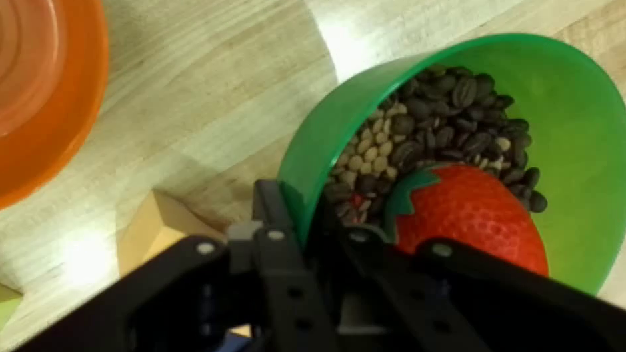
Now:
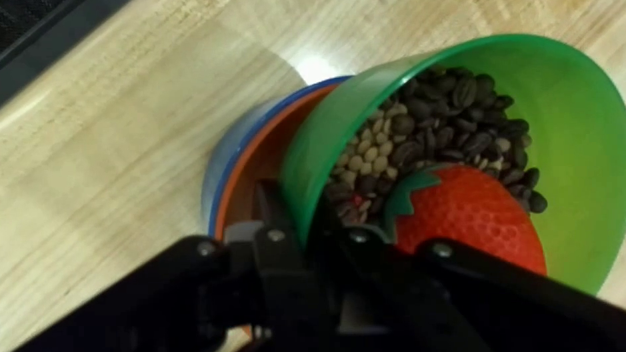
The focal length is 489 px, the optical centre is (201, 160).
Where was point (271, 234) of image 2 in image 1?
on the gripper
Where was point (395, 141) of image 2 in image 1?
moved
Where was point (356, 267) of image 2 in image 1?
on the gripper
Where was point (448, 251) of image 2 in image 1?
on the gripper
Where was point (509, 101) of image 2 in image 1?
moved
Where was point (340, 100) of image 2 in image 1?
moved
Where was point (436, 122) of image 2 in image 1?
moved
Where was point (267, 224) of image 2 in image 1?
on the gripper
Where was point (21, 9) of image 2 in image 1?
out of view
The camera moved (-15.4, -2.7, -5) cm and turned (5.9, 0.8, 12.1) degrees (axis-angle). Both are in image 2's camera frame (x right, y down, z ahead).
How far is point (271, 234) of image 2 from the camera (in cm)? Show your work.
Same point in image 1: it moves with the camera, so can't triangulate
Estimated depth ≈ 12.7 cm
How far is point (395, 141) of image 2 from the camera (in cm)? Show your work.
Same point in image 1: it moved, so can't triangulate
Estimated depth ≈ 17.8 cm
